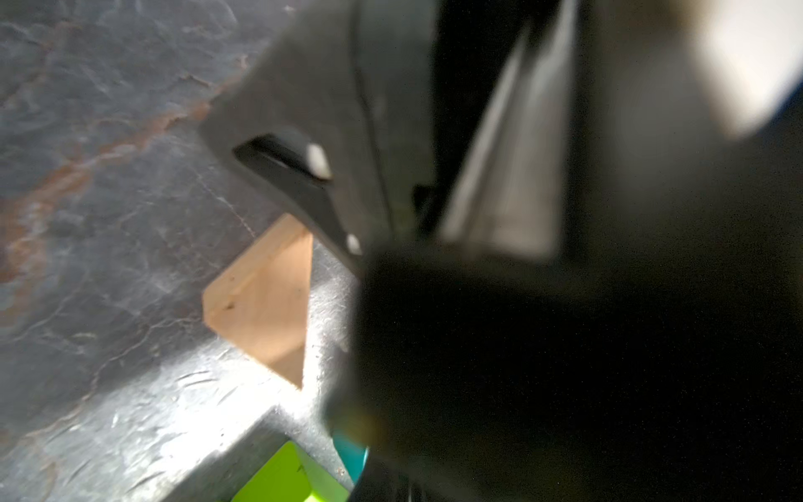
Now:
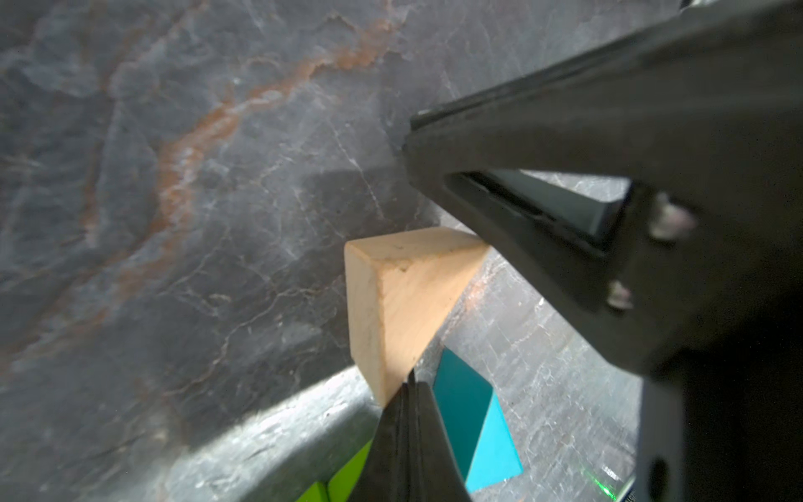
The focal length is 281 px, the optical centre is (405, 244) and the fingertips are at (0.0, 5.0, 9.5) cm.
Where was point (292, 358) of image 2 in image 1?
[174, 385]
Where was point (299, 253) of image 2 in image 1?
[171, 286]
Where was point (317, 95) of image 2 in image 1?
[174, 144]
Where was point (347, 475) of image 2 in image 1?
[248, 491]
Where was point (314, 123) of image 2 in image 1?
[174, 169]
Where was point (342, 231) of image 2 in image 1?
[217, 262]
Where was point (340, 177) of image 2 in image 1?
[209, 214]
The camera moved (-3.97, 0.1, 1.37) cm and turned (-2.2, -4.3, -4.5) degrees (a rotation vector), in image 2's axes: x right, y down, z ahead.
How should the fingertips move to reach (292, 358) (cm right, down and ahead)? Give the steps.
In image 1: (174, 385)
Lens distortion: small
Corrected for the turn = (174, 385) rotated by (2.2, 4.3, 4.5) degrees = (202, 348)
Shift in x = 202 - 292 = -90 px
Pixels from centre = 202 - 405 = -203 px
Depth = (focal length × move right - pixels from centre × move ahead) / shift = (281 × (-3.97) - (-203) × 1.37) / (-90) = (-1115.57 - (-278.11)) / (-90) = -837.46 / (-90) = 9.3 cm
Right of the camera ≈ -3.8 cm
Down from the camera ≈ 3.6 cm
From the fingertips = (right, down, depth) - fingertips = (-3.8, 3.6, 9.3) - (0.0, 5.0, 9.5) = (-3.8, -1.4, -0.2) cm
Would closing now pinch that exact spot? maybe
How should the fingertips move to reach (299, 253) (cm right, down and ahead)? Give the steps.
In image 1: (171, 286)
Lens distortion: small
Corrected for the turn = (171, 286) rotated by (2.2, 4.3, 4.5) degrees = (203, 256)
Shift in x = 203 - 299 = -96 px
Pixels from centre = 203 - 405 = -202 px
Depth = (focal length × move right - pixels from centre × move ahead) / shift = (281 × (-3.97) - (-202) × 1.37) / (-96) = (-1115.57 - (-276.74)) / (-96) = -838.83 / (-96) = 8.7 cm
Right of the camera = (x - centre x) × depth / focal length = (299 - 405) × 8.7 / 281 = -3.3 cm
Down from the camera = (y - centre y) × depth / focal length = (253 - 244) × 8.7 / 281 = 0.3 cm
From the fingertips = (right, down, depth) - fingertips = (-3.3, 0.3, 8.7) - (0.0, 5.0, 9.5) = (-3.3, -4.7, -0.8) cm
Would closing now pinch that exact spot? no
